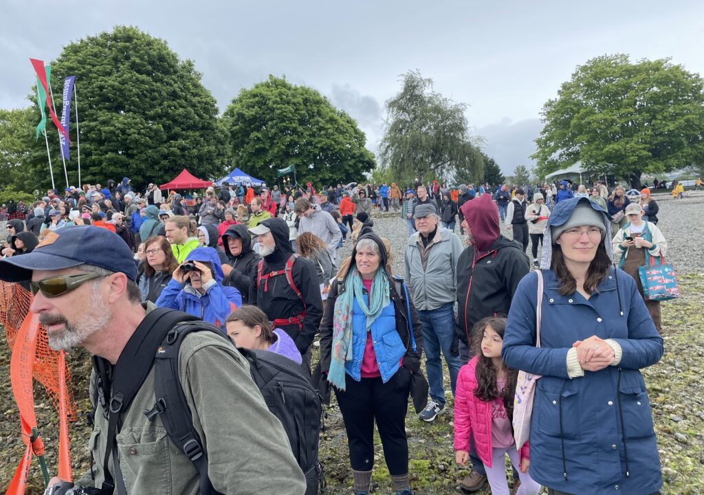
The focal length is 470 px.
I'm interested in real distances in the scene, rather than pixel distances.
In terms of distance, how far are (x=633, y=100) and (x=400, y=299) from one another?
180ft

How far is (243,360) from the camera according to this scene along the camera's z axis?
153cm

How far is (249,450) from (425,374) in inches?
199

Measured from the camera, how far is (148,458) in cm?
135

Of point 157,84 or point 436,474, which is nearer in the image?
point 436,474

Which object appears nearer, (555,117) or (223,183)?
(223,183)

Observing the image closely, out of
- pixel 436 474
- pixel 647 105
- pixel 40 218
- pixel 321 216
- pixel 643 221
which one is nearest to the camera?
pixel 436 474

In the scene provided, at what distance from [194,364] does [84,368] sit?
6863 millimetres

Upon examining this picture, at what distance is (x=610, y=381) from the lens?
89.3 inches

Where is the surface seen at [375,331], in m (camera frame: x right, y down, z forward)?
(0.18, 0.63, 3.54)

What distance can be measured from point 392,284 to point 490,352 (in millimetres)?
890

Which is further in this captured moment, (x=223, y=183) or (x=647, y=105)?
(x=647, y=105)

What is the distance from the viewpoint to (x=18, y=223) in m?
9.81

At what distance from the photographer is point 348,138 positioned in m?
51.6

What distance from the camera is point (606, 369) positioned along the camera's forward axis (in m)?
2.28

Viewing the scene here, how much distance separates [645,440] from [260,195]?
22.1m

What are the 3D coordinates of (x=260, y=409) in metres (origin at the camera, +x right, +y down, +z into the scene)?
(-0.27, 0.47, 1.37)

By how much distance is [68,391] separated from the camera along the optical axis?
20.2ft

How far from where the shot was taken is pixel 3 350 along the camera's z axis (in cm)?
833

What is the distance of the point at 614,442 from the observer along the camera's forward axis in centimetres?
223

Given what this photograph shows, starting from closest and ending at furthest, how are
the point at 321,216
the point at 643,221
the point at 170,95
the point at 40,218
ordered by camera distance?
the point at 643,221, the point at 321,216, the point at 40,218, the point at 170,95

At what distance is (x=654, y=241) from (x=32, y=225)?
15.0 meters

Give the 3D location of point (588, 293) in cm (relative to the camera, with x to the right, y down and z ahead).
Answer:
(121, 23, 241)
